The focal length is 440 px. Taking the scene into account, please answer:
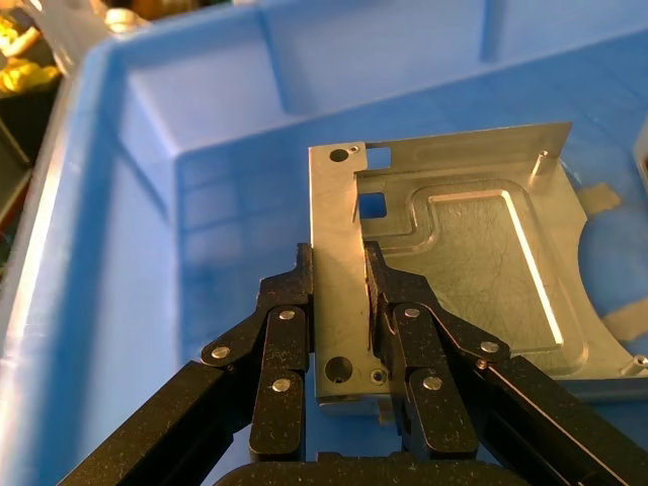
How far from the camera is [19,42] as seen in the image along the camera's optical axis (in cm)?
197.5

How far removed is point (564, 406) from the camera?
0.086m

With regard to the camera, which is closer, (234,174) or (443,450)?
(443,450)

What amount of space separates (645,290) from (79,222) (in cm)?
23.3

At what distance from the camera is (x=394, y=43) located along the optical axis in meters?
0.280

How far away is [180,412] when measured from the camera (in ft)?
0.280

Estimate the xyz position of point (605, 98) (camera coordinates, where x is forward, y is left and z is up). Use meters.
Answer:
(0.266, -0.167, 0.086)

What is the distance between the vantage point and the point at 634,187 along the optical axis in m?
0.221

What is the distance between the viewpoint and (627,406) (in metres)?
0.159

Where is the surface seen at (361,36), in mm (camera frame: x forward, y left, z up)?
(274, -23, 128)

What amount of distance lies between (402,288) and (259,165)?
176 mm

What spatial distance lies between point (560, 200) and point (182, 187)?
0.215 metres

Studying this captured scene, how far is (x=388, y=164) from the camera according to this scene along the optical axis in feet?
0.734

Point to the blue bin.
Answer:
(131, 153)

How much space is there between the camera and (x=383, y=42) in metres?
0.278

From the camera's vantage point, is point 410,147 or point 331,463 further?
point 410,147

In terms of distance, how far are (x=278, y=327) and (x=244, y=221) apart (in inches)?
5.82

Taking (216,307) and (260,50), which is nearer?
(216,307)
